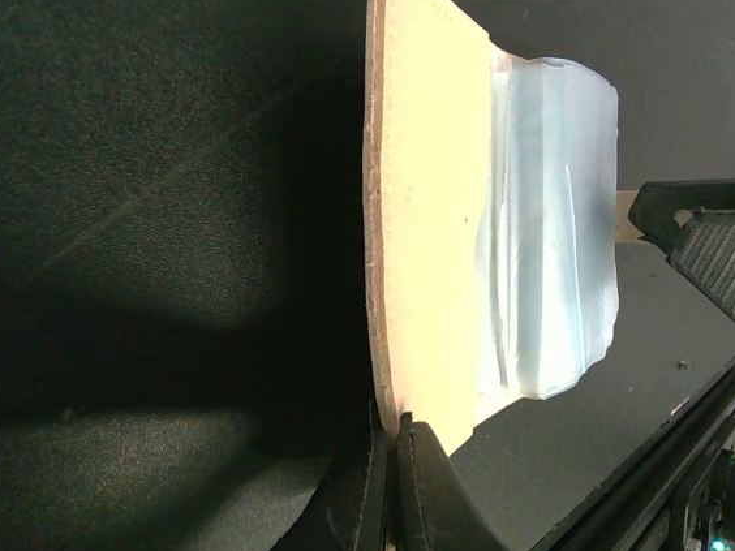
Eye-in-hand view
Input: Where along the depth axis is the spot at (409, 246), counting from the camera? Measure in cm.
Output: Close to 9.8cm.
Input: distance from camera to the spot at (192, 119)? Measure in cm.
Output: 8.3cm, roughly.
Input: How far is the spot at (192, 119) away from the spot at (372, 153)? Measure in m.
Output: It's about 0.029m.
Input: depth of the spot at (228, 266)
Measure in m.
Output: 0.090m from the camera.
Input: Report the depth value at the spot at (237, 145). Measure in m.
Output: Roughly 0.089m from the viewpoint.
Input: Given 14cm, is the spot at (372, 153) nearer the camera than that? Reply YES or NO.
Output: YES.
